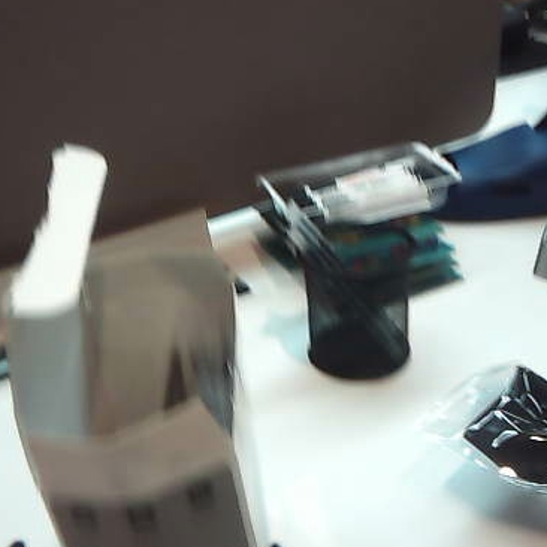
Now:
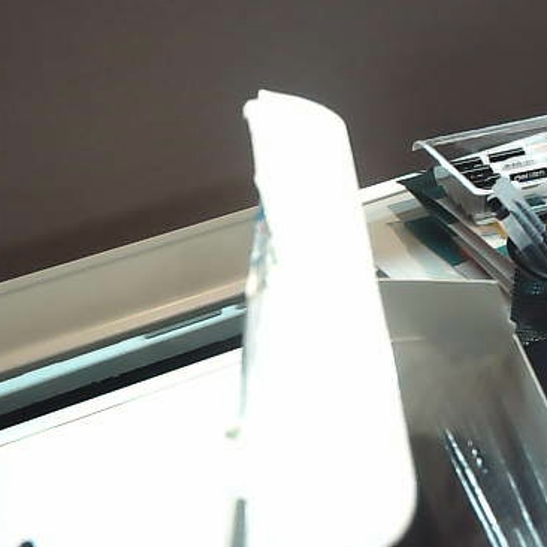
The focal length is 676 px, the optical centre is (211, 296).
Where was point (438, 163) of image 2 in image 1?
[269, 192]
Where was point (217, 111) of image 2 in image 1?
[105, 154]
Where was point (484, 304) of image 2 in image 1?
[216, 269]
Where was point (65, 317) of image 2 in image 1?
out of view
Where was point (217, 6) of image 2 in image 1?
[99, 77]
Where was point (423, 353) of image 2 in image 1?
[187, 301]
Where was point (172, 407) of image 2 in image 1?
hidden
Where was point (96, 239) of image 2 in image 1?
[11, 256]
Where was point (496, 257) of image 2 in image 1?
hidden
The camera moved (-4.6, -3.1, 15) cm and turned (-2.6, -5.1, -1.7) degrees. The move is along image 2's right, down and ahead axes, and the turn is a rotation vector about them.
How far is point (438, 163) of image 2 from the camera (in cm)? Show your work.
Match in image 1: (269, 192)
Lens distortion: small
Corrected for the turn = (269, 192) rotated by (2.6, 5.1, 1.7) degrees = (335, 162)
Disparity in x = 335 - 438 = -103 px
Pixels from centre = 335 - 211 = 124 px
Depth = (focal length * move right - pixels from centre * move ahead) / disparity = (676 * (-4.6) - 124 * 15) / (-103) = (-3109.6 - 1860) / (-103) = -4969.6 / (-103) = 48.2 cm
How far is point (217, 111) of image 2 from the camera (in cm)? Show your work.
Match in image 1: (105, 154)
Lens distortion: small
Corrected for the turn = (105, 154) rotated by (2.6, 5.1, 1.7) degrees = (170, 121)
Disparity in x = 170 - 217 = -47 px
Pixels from centre = 170 - 211 = -41 px
Depth = (focal length * move right - pixels from centre * move ahead) / disparity = (676 * (-4.6) - (-41) * 15) / (-47) = (-3109.6 - (-615)) / (-47) = -2494.6 / (-47) = 53.1 cm
